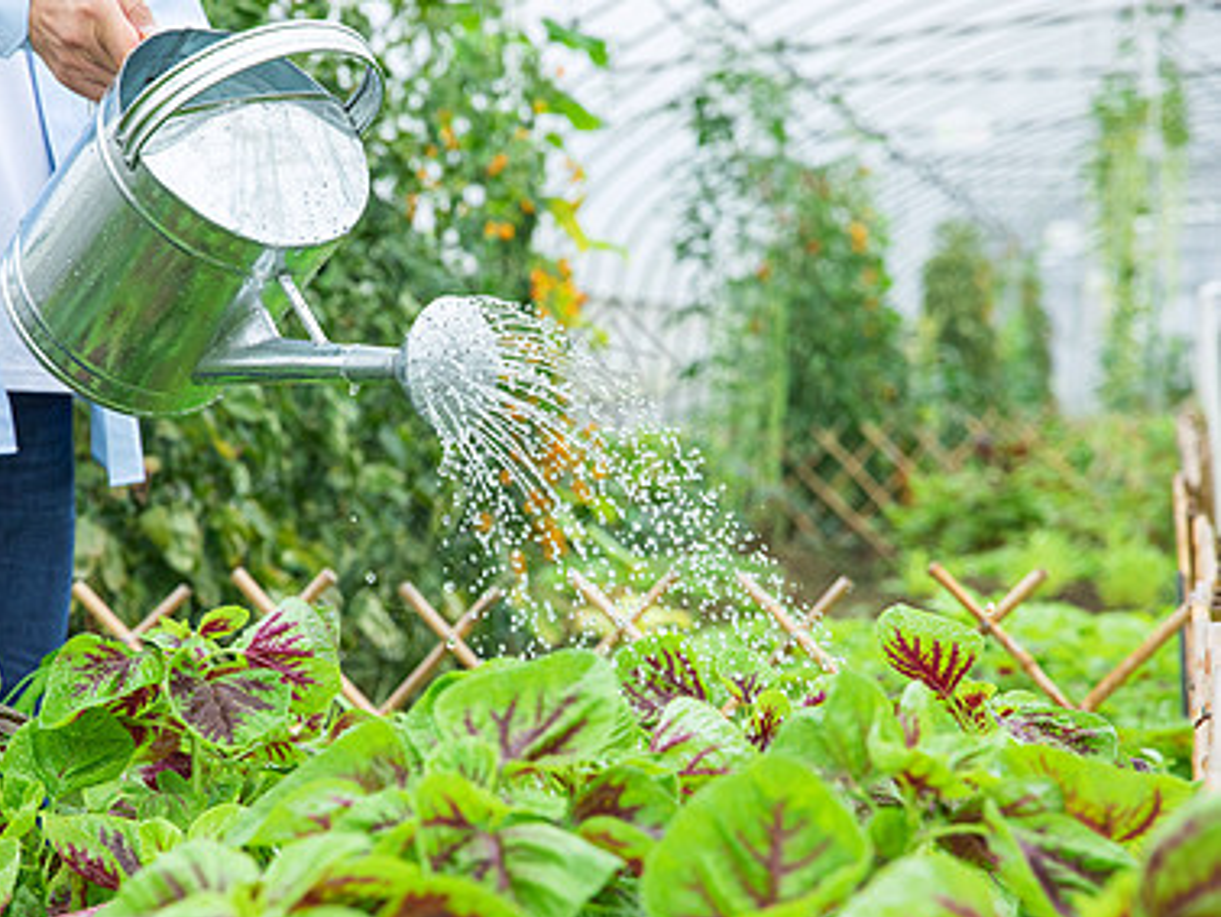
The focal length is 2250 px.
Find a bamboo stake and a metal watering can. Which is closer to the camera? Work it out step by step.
Bamboo stake: at (999, 636), depth ≈ 215.1 cm
Metal watering can: at (199, 221), depth ≈ 153.6 cm
Depths: 153.6 < 215.1
Closer to the camera: metal watering can
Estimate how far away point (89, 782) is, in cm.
138.9
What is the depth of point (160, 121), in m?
1.515
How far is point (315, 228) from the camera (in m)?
1.567
